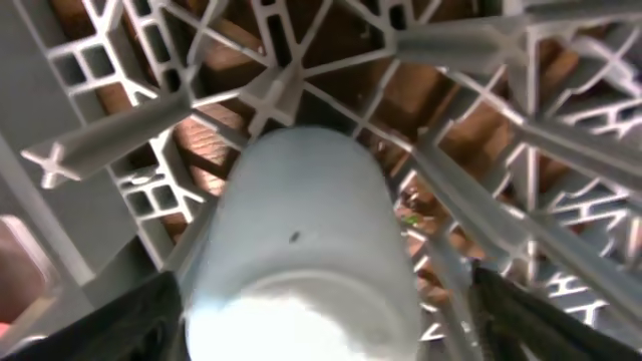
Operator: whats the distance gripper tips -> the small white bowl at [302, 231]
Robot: 28 mm
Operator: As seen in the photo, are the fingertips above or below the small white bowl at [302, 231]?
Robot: below
